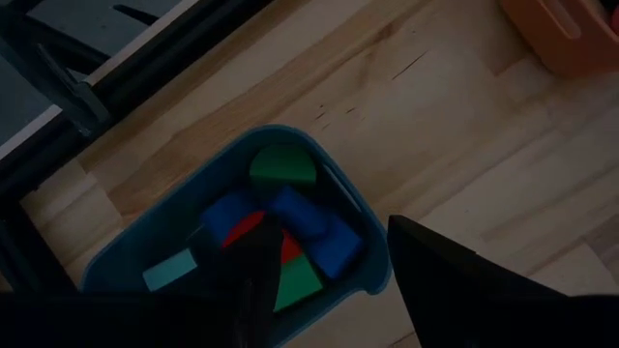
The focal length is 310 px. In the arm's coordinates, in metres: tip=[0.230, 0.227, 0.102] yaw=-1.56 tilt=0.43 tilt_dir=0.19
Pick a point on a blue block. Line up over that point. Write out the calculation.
Blue block: at (332, 251)
Going straight down, the gripper lands at: (340, 218)
Error right in the picture: about -0.005 m
Error up in the picture: about -0.019 m
Picture right, in the arm's axes = (cos(yaw), sin(yaw)) = (cos(-1.56), sin(-1.56)) = (0.011, -1.000)
Picture up, in the arm's axes = (-sin(yaw), cos(yaw)) = (1.000, 0.011)
Move = error right * picture right + error up * picture up = -0.005 * (0.011, -1.000) + (-0.019) * (1.000, 0.011) = (-0.019, 0.005) m
Goal = tip + move = (0.230, 0.227) + (-0.019, 0.005) = (0.211, 0.232) m
Distance to move = sqrt((-0.019)^2 + 0.005^2) = 0.01965 m
Lined up before the move (within 0.02 m)? 0.01965 < 0.02, so yes
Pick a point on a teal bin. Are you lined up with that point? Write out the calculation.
Teal bin: at (153, 238)
Going straight down, the gripper lands at: (340, 218)
Error right in the picture: about -0.113 m
Error up in the picture: about -0.011 m
Picture right, in the arm's axes = (cos(yaw), sin(yaw)) = (cos(-1.56), sin(-1.56)) = (0.011, -1.000)
Picture up, in the arm's axes = (-sin(yaw), cos(yaw)) = (1.000, 0.011)
Move = error right * picture right + error up * picture up = -0.113 * (0.011, -1.000) + (-0.011) * (1.000, 0.011) = (-0.012, 0.113) m
Goal = tip + move = (0.230, 0.227) + (-0.012, 0.113) = (0.218, 0.340) m
Distance to move = sqrt((-0.012)^2 + 0.113^2) = 0.114 m
Lined up (within 0.02 m)? 0.114 >= 0.02, so no
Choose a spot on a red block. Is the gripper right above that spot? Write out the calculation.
Red block: at (291, 249)
Going straight down, the gripper lands at: (340, 218)
Error right in the picture: about -0.028 m
Error up in the picture: about -0.017 m
Picture right, in the arm's axes = (cos(yaw), sin(yaw)) = (cos(-1.56), sin(-1.56)) = (0.011, -1.000)
Picture up, in the arm's axes = (-sin(yaw), cos(yaw)) = (1.000, 0.011)
Move = error right * picture right + error up * picture up = -0.028 * (0.011, -1.000) + (-0.017) * (1.000, 0.011) = (-0.017, 0.028) m
Goal = tip + move = (0.230, 0.227) + (-0.017, 0.028) = (0.213, 0.255) m
Distance to move = sqrt((-0.017)^2 + 0.028^2) = 0.033 m
Lined up (within 0.02 m)? 0.033 >= 0.02, so no
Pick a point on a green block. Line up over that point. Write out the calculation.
Green block: at (282, 163)
Going straight down, the gripper lands at: (340, 218)
Error right in the picture: about -0.033 m
Error up in the picture: about 0.032 m
Picture right, in the arm's axes = (cos(yaw), sin(yaw)) = (cos(-1.56), sin(-1.56)) = (0.011, -1.000)
Picture up, in the arm's axes = (-sin(yaw), cos(yaw)) = (1.000, 0.011)
Move = error right * picture right + error up * picture up = -0.033 * (0.011, -1.000) + 0.032 * (1.000, 0.011) = (0.032, 0.033) m
Goal = tip + move = (0.230, 0.227) + (0.032, 0.033) = (0.262, 0.260) m
Distance to move = sqrt(0.032^2 + 0.033^2) = 0.046 m
Lined up before the move (within 0.02 m)? 0.046 >= 0.02, so no
